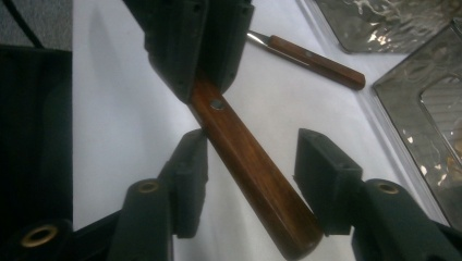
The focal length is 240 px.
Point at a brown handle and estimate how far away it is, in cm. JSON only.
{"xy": [286, 216], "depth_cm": 7.7}
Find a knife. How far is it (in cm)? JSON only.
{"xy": [328, 67], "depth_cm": 21.1}
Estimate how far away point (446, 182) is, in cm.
17.9
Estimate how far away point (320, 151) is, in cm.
7.5
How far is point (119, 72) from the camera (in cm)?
15.7
